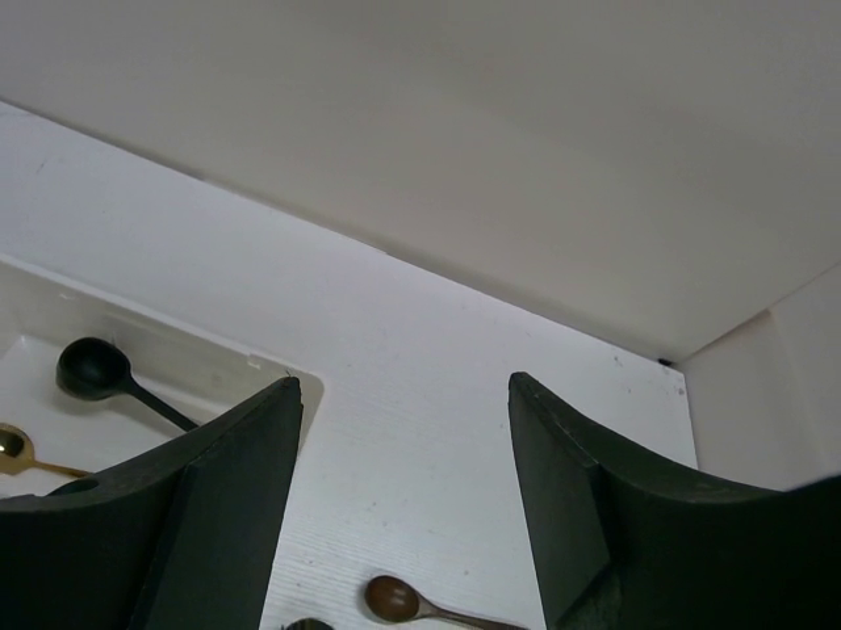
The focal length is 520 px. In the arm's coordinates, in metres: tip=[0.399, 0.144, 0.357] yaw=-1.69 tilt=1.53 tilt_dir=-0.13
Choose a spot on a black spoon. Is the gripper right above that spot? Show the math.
Black spoon: at (92, 370)
Spot straight below the gripper: (269, 591)
Gap right in the picture ~ -0.161 m
Gap up in the picture ~ 0.132 m
Picture right, in the arm's axes = (cos(yaw), sin(yaw)) = (cos(-1.69), sin(-1.69)) = (-0.119, -0.993)
Picture up, in the arm's axes = (-sin(yaw), cos(yaw)) = (0.993, -0.119)
Move = gap right * picture right + gap up * picture up = -0.161 * (-0.119, -0.993) + 0.132 * (0.993, -0.119) = (0.150, 0.144) m
New position = tip + move = (0.399, 0.144) + (0.150, 0.144) = (0.549, 0.288) m
Length of the move = sqrt(0.150**2 + 0.144**2) = 0.208 m
Lined up (within 0.02 m)? 0.208 >= 0.02, so no
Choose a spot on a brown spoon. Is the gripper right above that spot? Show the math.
Brown spoon: at (392, 600)
Spot straight below the gripper: (269, 591)
Gap right in the picture ~ 0.093 m
Gap up in the picture ~ -0.004 m
Picture right, in the arm's axes = (cos(yaw), sin(yaw)) = (cos(-1.69), sin(-1.69)) = (-0.119, -0.993)
Picture up, in the arm's axes = (-sin(yaw), cos(yaw)) = (0.993, -0.119)
Move = gap right * picture right + gap up * picture up = 0.093 * (-0.119, -0.993) + (-0.004) * (0.993, -0.119) = (-0.015, -0.092) m
New position = tip + move = (0.399, 0.144) + (-0.015, -0.092) = (0.384, 0.052) m
Length of the move = sqrt((-0.015)**2 + (-0.092)**2) = 0.093 m
Lined up (within 0.02 m)? 0.093 >= 0.02, so no
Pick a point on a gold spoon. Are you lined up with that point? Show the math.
Gold spoon: at (16, 445)
Spot straight below the gripper: (269, 591)
Gap right in the picture ~ -0.199 m
Gap up in the picture ~ 0.082 m
Picture right, in the arm's axes = (cos(yaw), sin(yaw)) = (cos(-1.69), sin(-1.69)) = (-0.119, -0.993)
Picture up, in the arm's axes = (-sin(yaw), cos(yaw)) = (0.993, -0.119)
Move = gap right * picture right + gap up * picture up = -0.199 * (-0.119, -0.993) + 0.082 * (0.993, -0.119) = (0.105, 0.188) m
New position = tip + move = (0.399, 0.144) + (0.105, 0.188) = (0.504, 0.332) m
Length of the move = sqrt(0.105**2 + 0.188**2) = 0.215 m
Lined up (within 0.02 m)? 0.215 >= 0.02, so no
